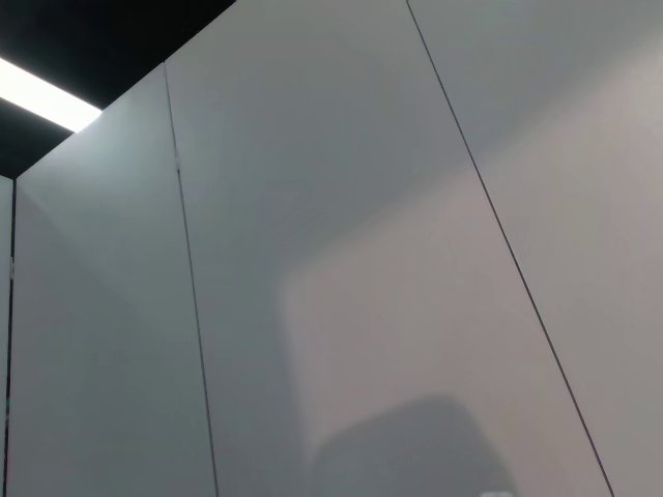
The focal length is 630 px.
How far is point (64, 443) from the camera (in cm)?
85.7
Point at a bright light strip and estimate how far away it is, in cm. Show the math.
Position in the image: (41, 95)
Endpoints: (36, 114), (51, 84)
Span in the image = √((51 - 36)² + (114 - 84)²) = 34 px
True span ≈ 15.2 cm
Depth = focal length × true span / span in the image = 630 × 15.2 / 34 = 281.6 cm
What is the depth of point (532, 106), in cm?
61.7
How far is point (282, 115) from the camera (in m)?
0.813
